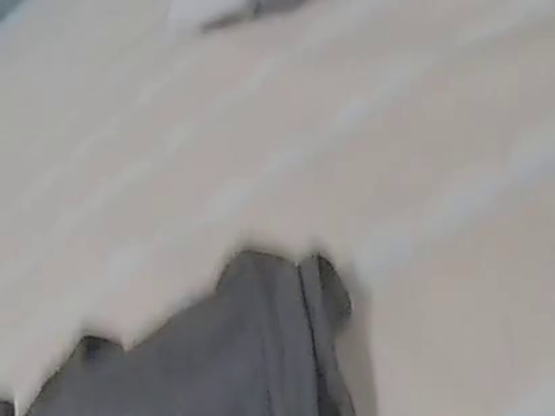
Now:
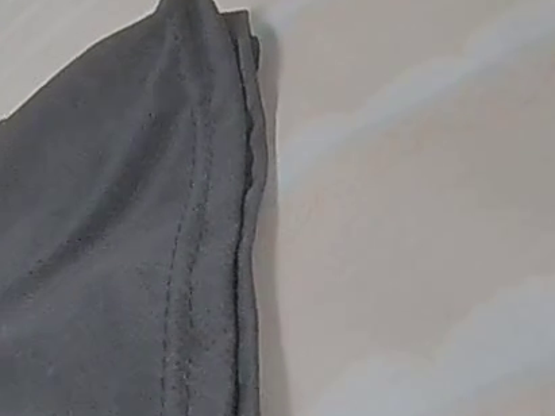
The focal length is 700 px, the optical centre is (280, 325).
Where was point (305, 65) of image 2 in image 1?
[416, 336]
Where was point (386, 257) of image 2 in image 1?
out of view
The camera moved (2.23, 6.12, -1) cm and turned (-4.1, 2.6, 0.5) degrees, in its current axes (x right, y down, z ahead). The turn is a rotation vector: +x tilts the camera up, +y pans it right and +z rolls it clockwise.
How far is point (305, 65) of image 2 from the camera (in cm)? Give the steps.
Match in image 1: (416, 336)
Lens distortion: too large to triangulate
Depth ≈ 18.6 cm
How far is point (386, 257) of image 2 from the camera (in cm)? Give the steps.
Match in image 1: out of view, so can't triangulate
Depth ≈ 13.1 cm
